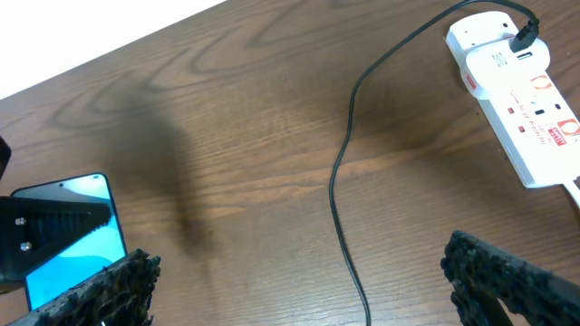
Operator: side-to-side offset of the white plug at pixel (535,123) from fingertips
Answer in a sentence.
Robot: That's 24.9 cm to the right.
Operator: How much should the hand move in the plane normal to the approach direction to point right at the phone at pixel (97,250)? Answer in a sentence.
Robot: Go 17.2 cm to the left and 11.1 cm down.
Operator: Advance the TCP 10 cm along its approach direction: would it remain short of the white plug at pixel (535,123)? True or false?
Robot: true
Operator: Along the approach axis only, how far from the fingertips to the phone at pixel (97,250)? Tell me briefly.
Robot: 13.3 cm more.
